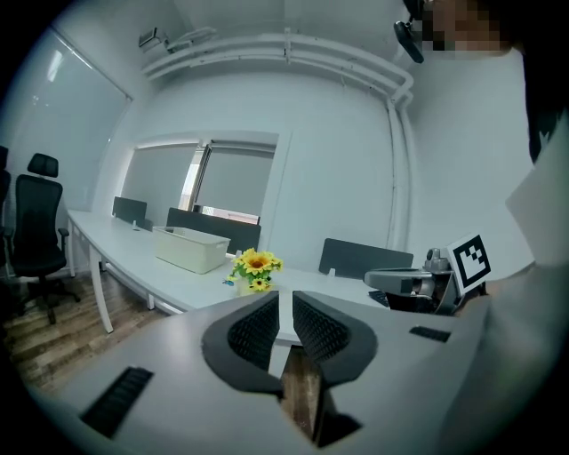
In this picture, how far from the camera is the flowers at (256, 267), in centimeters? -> 40.6 cm
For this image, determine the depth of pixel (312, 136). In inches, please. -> 38.3 in
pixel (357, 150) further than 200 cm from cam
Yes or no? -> no
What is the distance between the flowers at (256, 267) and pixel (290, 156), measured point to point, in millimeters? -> 881 mm
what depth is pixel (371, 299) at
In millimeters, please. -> 507 mm
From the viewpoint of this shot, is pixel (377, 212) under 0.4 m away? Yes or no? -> no
